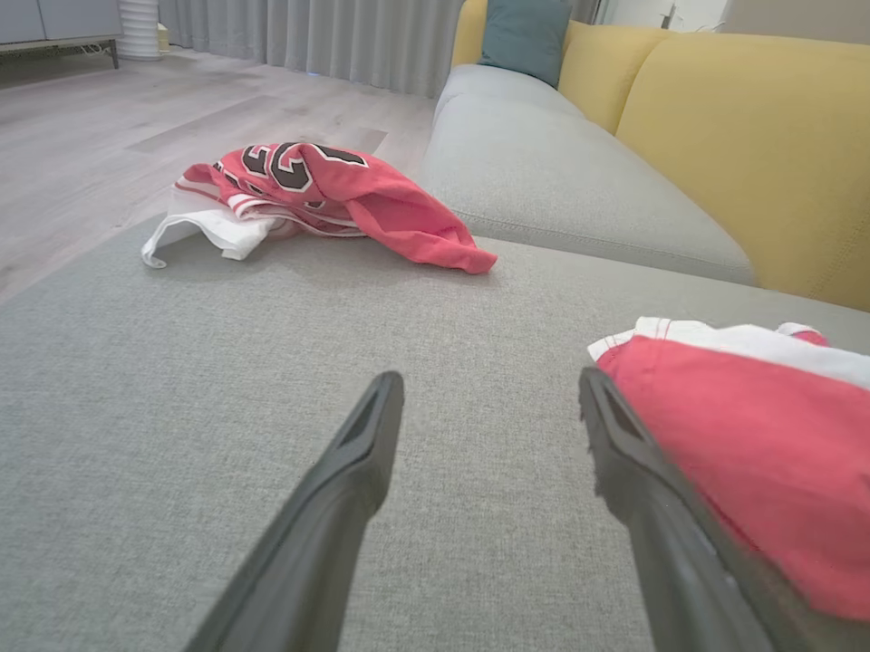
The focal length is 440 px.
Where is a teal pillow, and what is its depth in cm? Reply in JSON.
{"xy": [526, 23], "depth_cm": 235.5}
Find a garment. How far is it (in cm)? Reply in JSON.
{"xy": [861, 476], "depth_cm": 17.1}
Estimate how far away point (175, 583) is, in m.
0.156
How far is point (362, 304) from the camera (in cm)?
30.1
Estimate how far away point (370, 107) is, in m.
2.659
